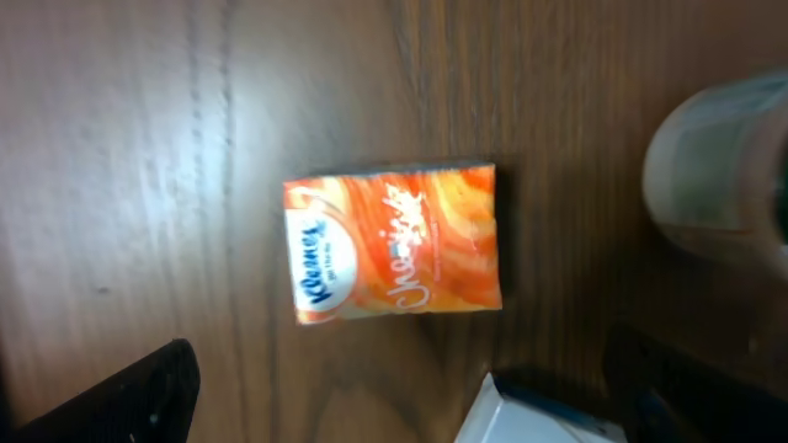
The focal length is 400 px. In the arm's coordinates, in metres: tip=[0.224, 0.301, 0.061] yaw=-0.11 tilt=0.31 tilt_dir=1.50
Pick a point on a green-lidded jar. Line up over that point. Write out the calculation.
Green-lidded jar: at (727, 172)
Where the gripper would land: (392, 306)
Gap right in the image ~ 0.093 m
Gap up in the image ~ 0.047 m
Image right, in the arm's axes = (cos(yaw), sin(yaw)) = (cos(-0.11), sin(-0.11)) = (0.994, -0.110)
Image up, in the arm's axes = (-sin(yaw), cos(yaw)) = (0.110, 0.994)
Move = gap right * image right + gap up * image up = 0.093 * (0.994, -0.110) + 0.047 * (0.110, 0.994) = (0.098, 0.036) m
Target = tip + move = (0.224, 0.301) + (0.098, 0.036) = (0.322, 0.337) m
Length of the move = sqrt(0.098**2 + 0.036**2) = 0.104 m
Lined up before the move (within 0.02 m)? 0.104 >= 0.02, so no
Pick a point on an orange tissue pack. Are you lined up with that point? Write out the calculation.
Orange tissue pack: at (394, 241)
Where the gripper would land: (392, 306)
Gap right in the image ~ 0.000 m
Gap up in the image ~ 0.023 m
Image right, in the arm's axes = (cos(yaw), sin(yaw)) = (cos(-0.11), sin(-0.11)) = (0.994, -0.110)
Image up, in the arm's axes = (-sin(yaw), cos(yaw)) = (0.110, 0.994)
Move = gap right * image right + gap up * image up = 0.000 * (0.994, -0.110) + 0.023 * (0.110, 0.994) = (0.003, 0.023) m
Target = tip + move = (0.224, 0.301) + (0.003, 0.023) = (0.227, 0.324) m
Length of the move = sqrt(0.003**2 + 0.023**2) = 0.023 m
Lined up (within 0.02 m)? 0.023 >= 0.02, so no
